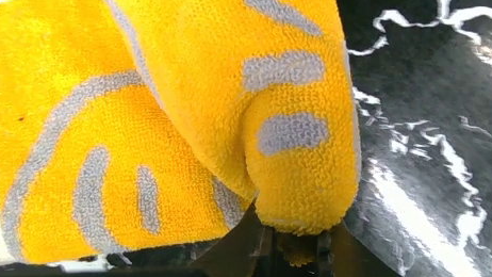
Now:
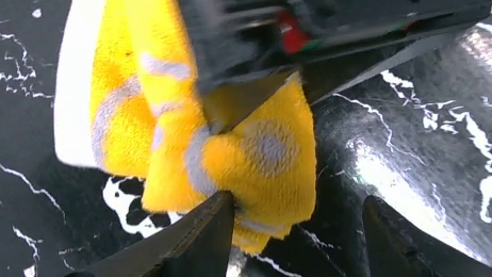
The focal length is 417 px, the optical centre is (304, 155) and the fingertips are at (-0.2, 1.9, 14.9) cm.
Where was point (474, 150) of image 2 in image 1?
[450, 180]
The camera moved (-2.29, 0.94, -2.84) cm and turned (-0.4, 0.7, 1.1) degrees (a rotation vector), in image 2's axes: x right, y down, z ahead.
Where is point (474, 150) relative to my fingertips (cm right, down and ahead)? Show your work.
In image 1: (450, 180)
Lens distortion: small
Without the rotation = (450, 180) rotated by (0.4, -0.7, -1.1) degrees = (445, 174)
Disparity in x = 445 - 474 = -29 px
Pixels from centre = 445 - 304 = 141 px
Depth = (focal length · move right - pixels from centre · move ahead) / disparity = (417 · (-2.29) - 141 · (-2.84)) / (-29) = (-954.93 - (-400.44)) / (-29) = -554.49 / (-29) = 19.1 cm
Right of the camera = (x - centre x) · depth / focal length = (474 - 304) · 19.1 / 417 = 7.8 cm
Down from the camera = (y - centre y) · depth / focal length = (150 - 155) · 19.1 / 417 = -0.2 cm
From the fingertips = (right, down, depth) - fingertips = (7.8, -0.2, 19.1) - (-0.2, 1.9, 14.9) = (8.0, -2.1, 4.2) cm
Is that point where the fingertips would close? no
